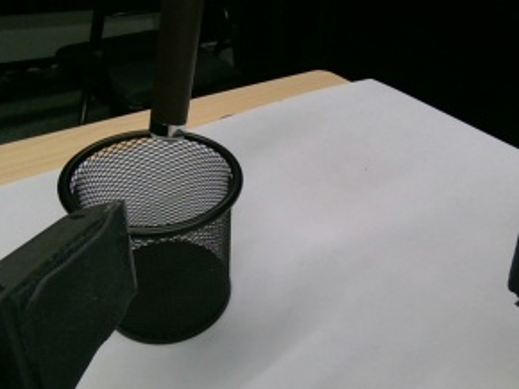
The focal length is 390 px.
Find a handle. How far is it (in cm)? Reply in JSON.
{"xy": [172, 61], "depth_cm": 18.4}
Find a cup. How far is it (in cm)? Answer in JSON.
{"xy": [151, 235], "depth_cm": 17.1}
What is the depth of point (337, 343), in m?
0.253
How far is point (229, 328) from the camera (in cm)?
25.0
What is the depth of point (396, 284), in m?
0.297
